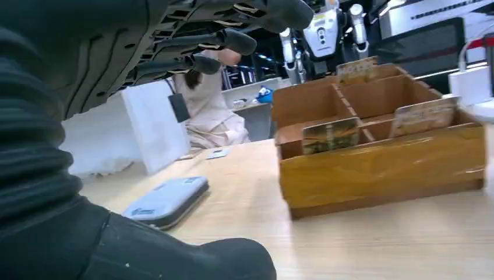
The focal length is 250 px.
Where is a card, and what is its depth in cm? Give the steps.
Location: (333, 135)
Edge pixels: (302, 142), (358, 130)
Size in pixels = √((358 - 302)² + (142 - 130)²) = 57 px
Physical size ≈ 5.7 cm
Depth = focal length × physical size / size in pixels = 250 × 5.7 / 57 = 25.0 cm
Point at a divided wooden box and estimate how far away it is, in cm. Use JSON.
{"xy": [427, 163], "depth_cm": 25.9}
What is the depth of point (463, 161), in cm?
25.5
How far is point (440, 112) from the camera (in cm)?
23.9
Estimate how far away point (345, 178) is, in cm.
26.9
